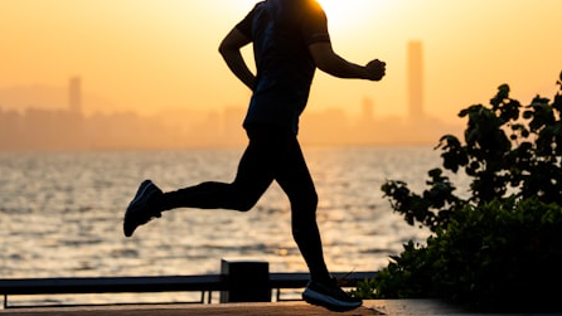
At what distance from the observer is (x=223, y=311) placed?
34.1ft

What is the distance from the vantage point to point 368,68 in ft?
33.1

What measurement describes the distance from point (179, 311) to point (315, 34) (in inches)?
75.0

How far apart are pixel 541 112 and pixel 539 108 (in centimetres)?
6

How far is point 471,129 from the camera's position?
18613 mm

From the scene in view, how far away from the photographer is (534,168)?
60.2ft

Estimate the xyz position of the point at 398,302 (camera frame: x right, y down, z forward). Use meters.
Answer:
(0.76, 0.93, 11.00)

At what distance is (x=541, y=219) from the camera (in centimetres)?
1116

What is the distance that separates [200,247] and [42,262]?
9643 millimetres

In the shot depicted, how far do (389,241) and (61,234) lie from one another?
51.0 ft

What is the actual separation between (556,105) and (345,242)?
2064 inches

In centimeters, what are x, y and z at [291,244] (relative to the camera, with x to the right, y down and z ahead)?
(48, 382, 7556)

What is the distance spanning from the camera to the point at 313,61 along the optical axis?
1056 centimetres

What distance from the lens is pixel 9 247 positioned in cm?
6977

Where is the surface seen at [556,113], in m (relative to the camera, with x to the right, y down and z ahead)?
(3.01, -0.48, 18.59)

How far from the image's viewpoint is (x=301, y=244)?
10.5 m

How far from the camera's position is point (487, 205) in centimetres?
1185

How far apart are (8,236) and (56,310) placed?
6790 cm
